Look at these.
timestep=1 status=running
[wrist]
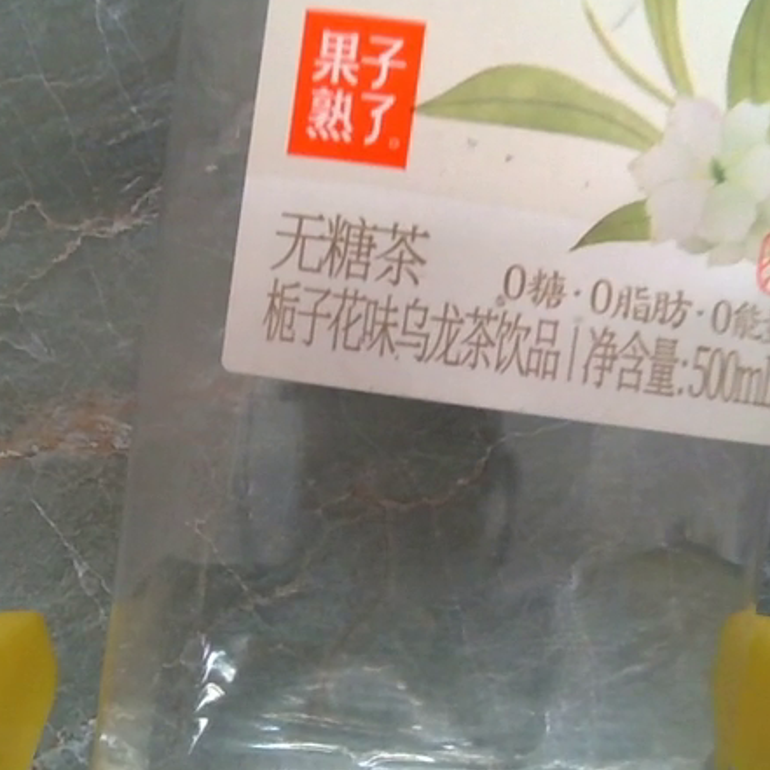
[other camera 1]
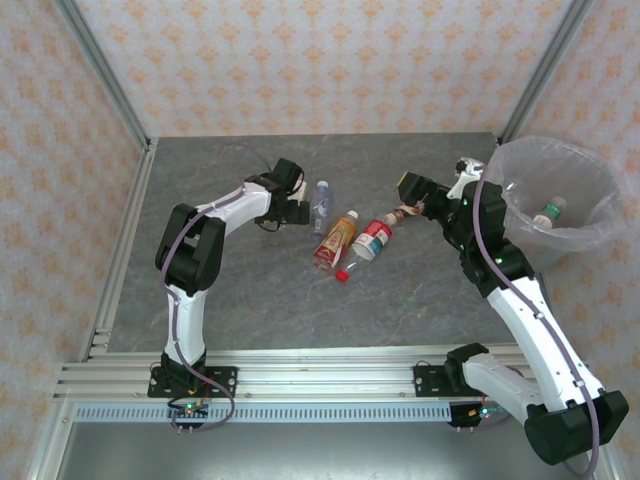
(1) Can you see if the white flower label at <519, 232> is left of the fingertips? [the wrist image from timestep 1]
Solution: no
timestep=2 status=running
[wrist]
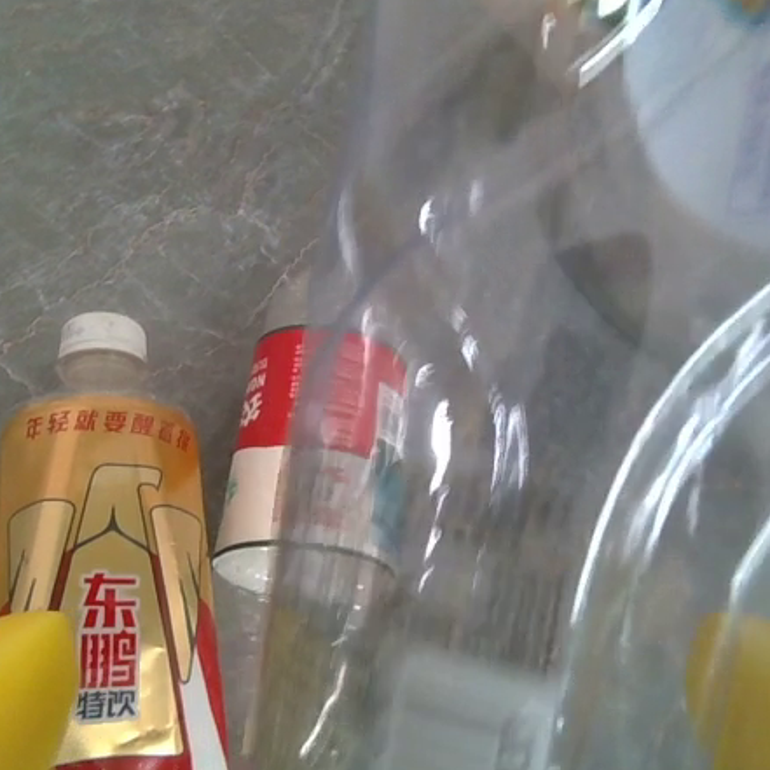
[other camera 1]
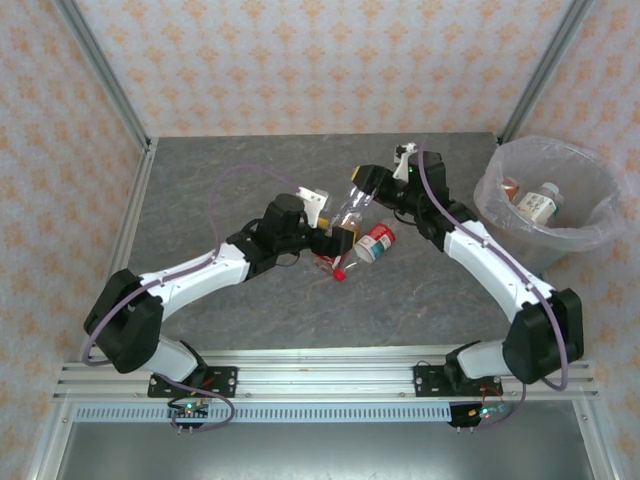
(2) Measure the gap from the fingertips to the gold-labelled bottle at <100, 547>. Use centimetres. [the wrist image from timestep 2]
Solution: About 12.4 centimetres from the gold-labelled bottle at <100, 547>.
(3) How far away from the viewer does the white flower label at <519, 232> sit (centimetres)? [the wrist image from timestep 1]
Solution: About 6.0 centimetres.
